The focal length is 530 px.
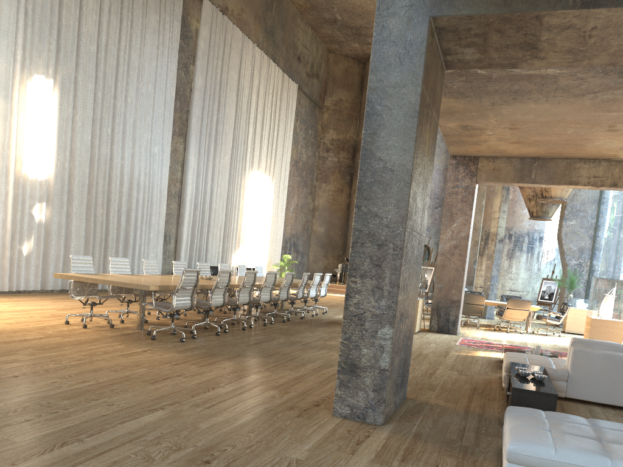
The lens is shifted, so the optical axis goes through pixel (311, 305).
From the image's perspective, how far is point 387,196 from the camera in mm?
4316

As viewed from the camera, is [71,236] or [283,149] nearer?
[71,236]

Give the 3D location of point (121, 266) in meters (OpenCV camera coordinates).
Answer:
(-3.16, -0.66, 8.90)

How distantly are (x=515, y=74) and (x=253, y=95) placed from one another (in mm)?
14160

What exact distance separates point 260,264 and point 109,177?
9216mm

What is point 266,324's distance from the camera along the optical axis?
9951 mm

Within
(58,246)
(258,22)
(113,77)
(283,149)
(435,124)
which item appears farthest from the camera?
(283,149)

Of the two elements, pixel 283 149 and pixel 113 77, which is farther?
pixel 283 149

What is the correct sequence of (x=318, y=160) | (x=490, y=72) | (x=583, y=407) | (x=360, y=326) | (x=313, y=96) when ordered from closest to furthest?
(x=360, y=326), (x=583, y=407), (x=490, y=72), (x=313, y=96), (x=318, y=160)

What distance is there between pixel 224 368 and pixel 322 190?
2203cm

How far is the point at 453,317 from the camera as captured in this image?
11.7 m

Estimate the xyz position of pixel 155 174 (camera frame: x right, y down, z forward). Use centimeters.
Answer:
(-424, -356, 1453)

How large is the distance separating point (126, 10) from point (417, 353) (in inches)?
425

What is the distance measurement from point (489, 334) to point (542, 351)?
4147 mm

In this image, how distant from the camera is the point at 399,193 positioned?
4.29 m

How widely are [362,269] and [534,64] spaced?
2510 mm

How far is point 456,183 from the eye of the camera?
11.5 m

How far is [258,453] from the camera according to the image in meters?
3.51

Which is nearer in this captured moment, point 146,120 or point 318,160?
point 146,120

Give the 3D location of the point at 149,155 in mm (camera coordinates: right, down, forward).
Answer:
(-4317, -4007, 14236)

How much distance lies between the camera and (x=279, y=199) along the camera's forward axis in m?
22.5

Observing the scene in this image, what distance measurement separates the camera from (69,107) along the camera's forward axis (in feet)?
37.7

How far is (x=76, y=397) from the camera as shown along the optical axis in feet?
14.2
